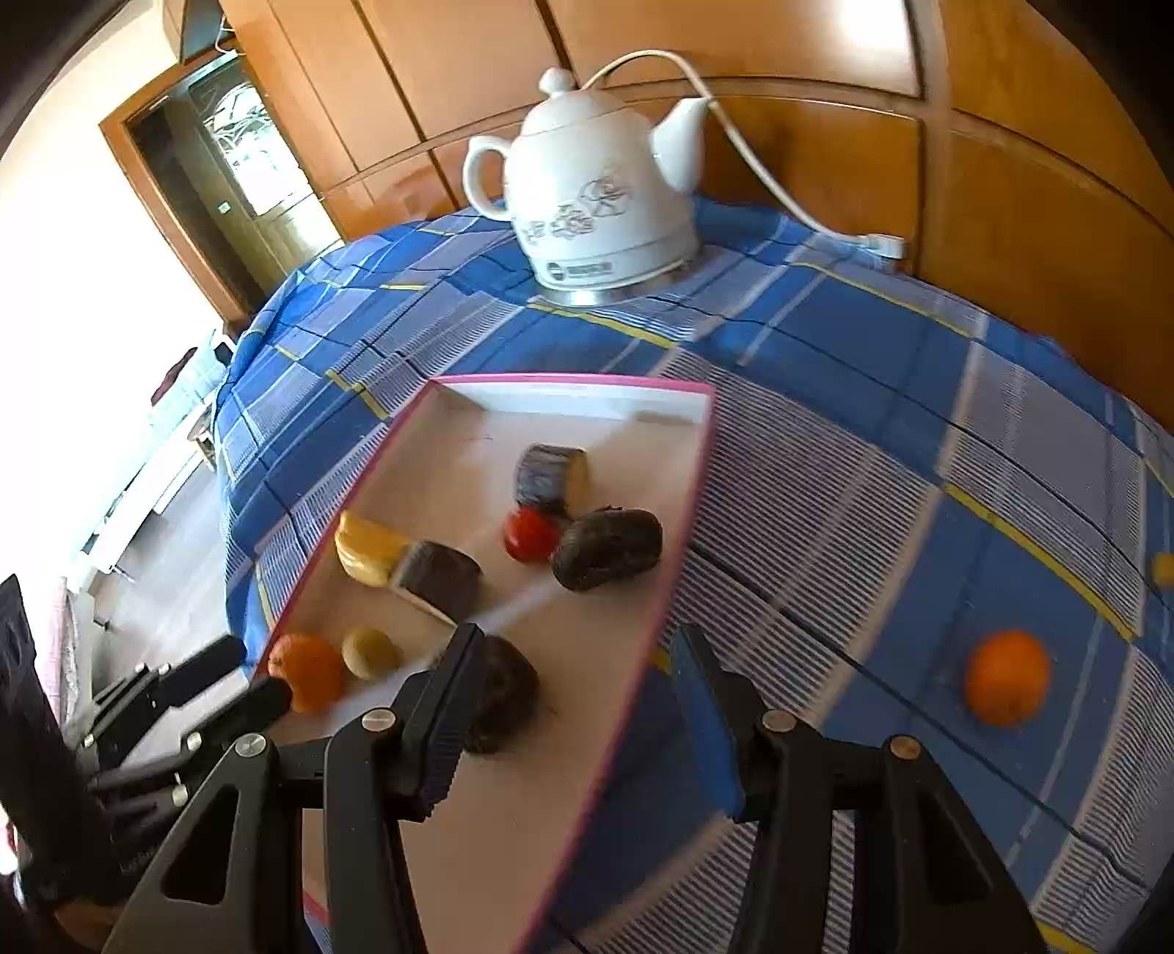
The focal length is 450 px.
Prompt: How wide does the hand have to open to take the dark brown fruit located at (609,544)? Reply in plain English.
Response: The true width of the dark brown fruit located at (609,544) is 28 mm.

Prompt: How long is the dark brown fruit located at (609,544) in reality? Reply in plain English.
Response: At full length, the dark brown fruit located at (609,544) measures close to 45 mm.

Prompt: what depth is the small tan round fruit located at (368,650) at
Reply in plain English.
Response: From the viewpoint of this photo, the small tan round fruit located at (368,650) is 189 mm away.

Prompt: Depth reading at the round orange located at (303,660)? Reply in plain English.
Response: The photo places the round orange located at (303,660) at a depth of 184 mm.

